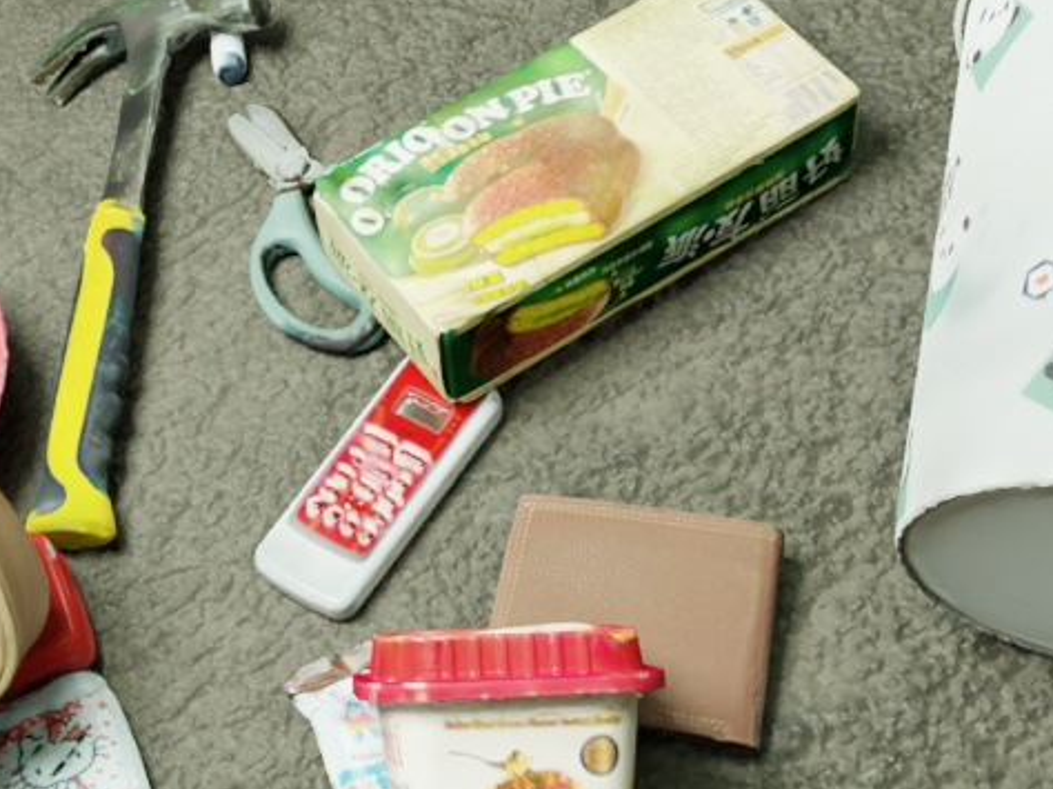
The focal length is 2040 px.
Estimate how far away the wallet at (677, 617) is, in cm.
87.7
